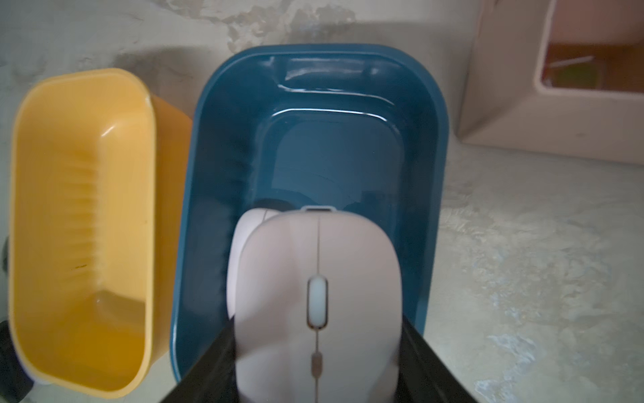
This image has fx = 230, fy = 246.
I need to know which is nearer the camera, the spot at pixel (224, 339) or the spot at pixel (334, 191).
the spot at pixel (224, 339)
How much further from the camera does the spot at pixel (170, 371) appear to be than the spot at pixel (407, 59), in cm? Say it as you would aloud.
twelve centimetres
the depth at the spot at pixel (302, 345), in cm? Say it as you would aloud.
seven centimetres
Tell me the distance between the camera and the spot at pixel (204, 216). [cm] Say it as you would aloud.
seventeen centimetres
Camera-to-spot at pixel (229, 267) range, in cm? Say it as you would aloud.
nineteen centimetres
